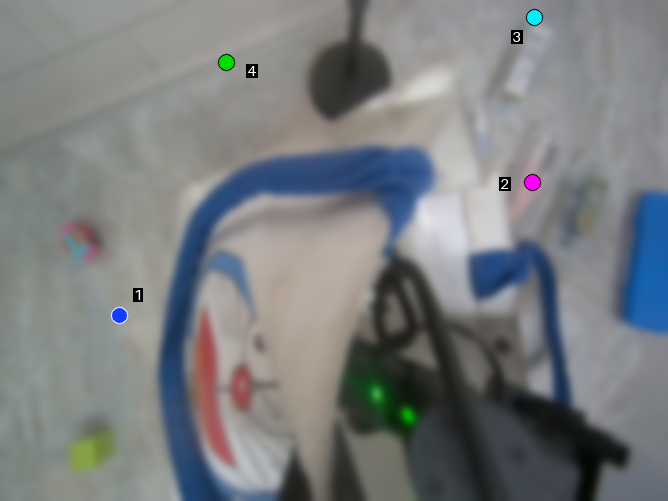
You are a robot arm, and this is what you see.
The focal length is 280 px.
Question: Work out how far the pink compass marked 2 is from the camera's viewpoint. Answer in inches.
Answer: 14.9 inches

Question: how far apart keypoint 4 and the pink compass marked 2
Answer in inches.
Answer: 17.7 inches

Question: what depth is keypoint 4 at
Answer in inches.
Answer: 16.1 inches

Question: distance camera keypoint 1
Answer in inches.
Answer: 13.7 inches

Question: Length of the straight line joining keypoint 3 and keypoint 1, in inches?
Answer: 27.1 inches

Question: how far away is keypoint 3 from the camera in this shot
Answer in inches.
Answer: 16.7 inches

